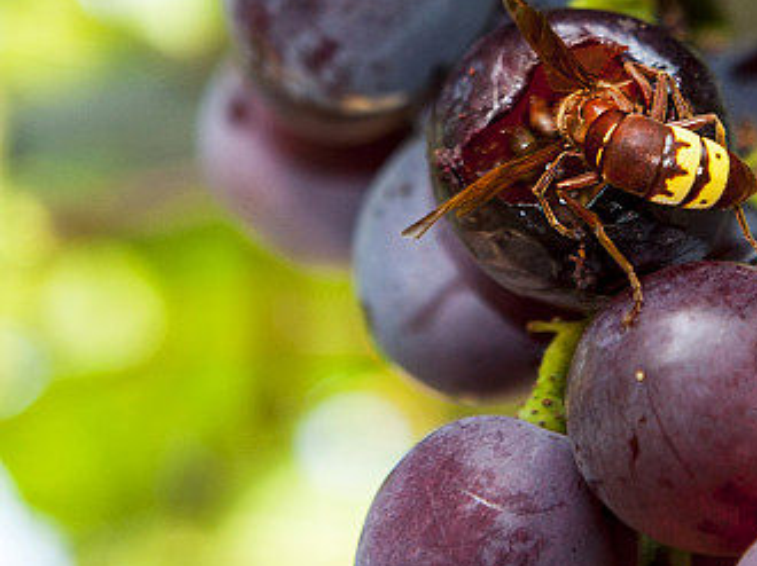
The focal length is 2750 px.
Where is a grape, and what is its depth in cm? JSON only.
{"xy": [517, 216], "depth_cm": 22.2}
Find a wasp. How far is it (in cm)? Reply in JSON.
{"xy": [606, 145], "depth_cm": 21.5}
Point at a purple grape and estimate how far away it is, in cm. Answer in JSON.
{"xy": [475, 560], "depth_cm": 21.7}
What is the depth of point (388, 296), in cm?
25.8
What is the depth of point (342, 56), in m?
0.263
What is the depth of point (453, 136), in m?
0.227
